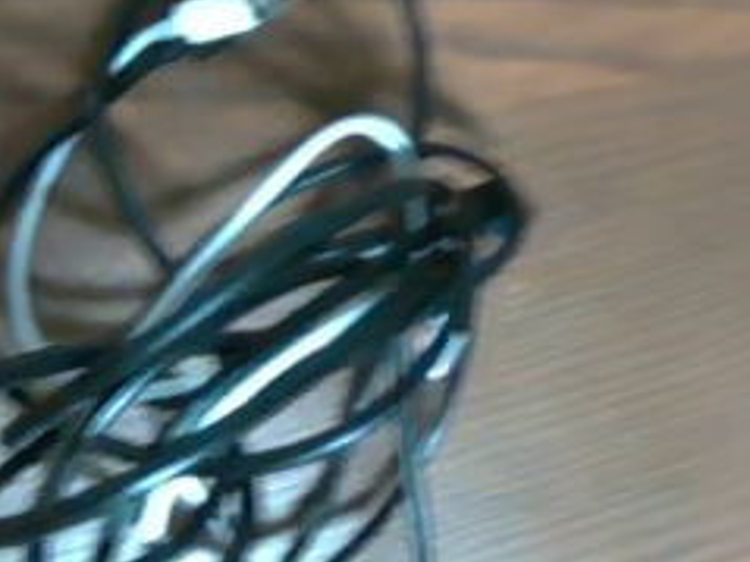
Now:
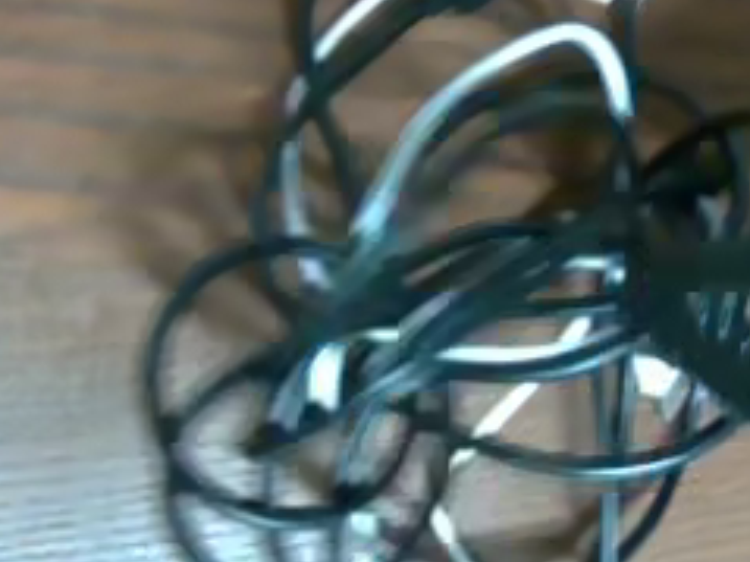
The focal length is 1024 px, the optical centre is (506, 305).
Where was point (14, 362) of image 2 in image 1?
out of view
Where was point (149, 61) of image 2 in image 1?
out of view
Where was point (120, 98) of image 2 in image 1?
out of view
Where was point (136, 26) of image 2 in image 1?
out of view
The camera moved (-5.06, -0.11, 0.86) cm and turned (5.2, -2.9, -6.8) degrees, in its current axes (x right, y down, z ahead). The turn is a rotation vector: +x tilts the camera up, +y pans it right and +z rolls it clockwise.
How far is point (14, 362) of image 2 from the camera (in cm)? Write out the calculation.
In image 1: out of view, so can't triangulate
Depth by eye ≈ 22.4 cm
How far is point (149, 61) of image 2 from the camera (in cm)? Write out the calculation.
In image 1: out of view, so can't triangulate
Depth by eye ≈ 22.9 cm
